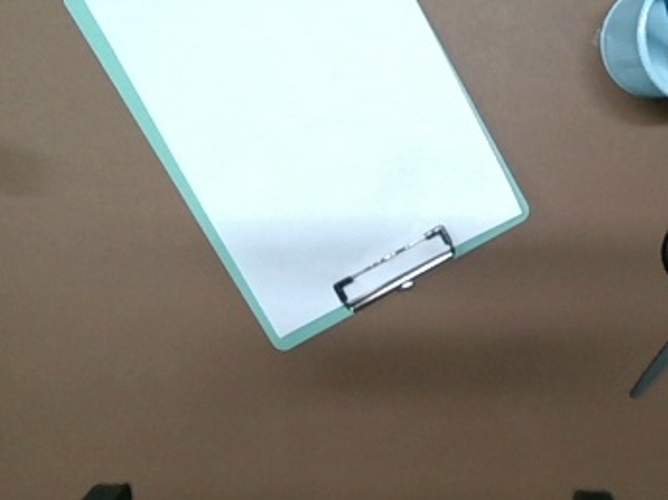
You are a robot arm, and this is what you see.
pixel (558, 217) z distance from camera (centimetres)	55
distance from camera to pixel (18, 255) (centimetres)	60
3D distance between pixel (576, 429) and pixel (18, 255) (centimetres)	45
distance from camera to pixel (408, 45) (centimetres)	53
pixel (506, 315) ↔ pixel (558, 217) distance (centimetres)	8
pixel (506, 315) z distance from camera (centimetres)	56
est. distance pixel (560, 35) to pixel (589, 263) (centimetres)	17
